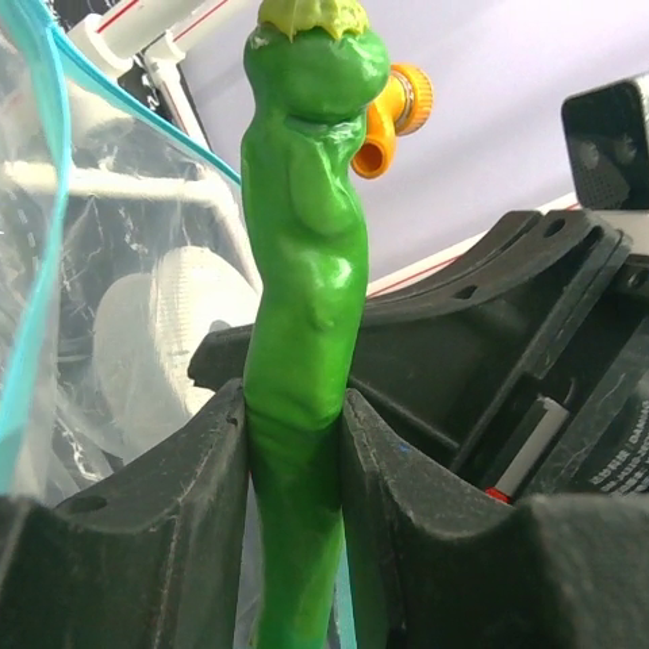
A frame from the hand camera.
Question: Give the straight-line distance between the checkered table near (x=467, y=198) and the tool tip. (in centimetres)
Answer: not in view

